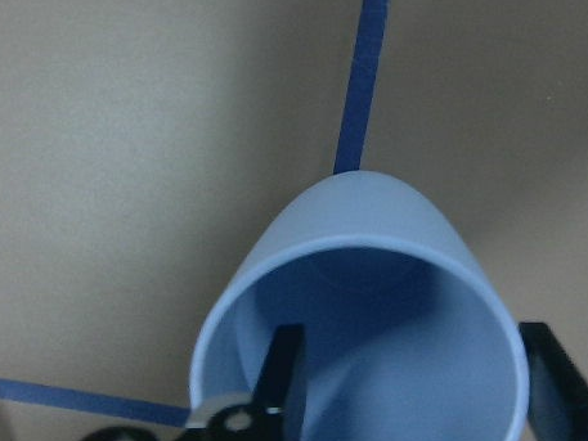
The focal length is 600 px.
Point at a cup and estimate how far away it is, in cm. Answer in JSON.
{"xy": [416, 358], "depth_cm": 19.7}
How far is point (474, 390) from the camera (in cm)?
16.6
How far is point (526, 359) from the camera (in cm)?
14.0
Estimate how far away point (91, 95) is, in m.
0.229
